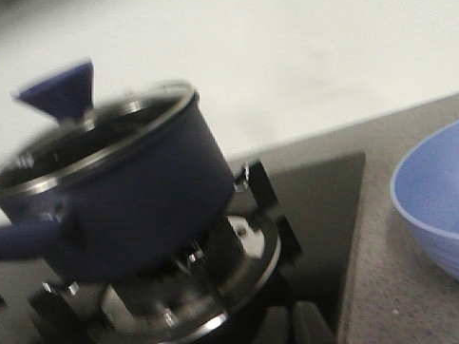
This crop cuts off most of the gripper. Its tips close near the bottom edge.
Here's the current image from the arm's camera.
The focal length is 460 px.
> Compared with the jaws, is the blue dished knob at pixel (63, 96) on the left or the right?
left
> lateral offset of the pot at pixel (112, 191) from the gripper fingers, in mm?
113 left
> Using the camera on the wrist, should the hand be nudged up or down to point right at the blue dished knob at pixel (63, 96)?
up
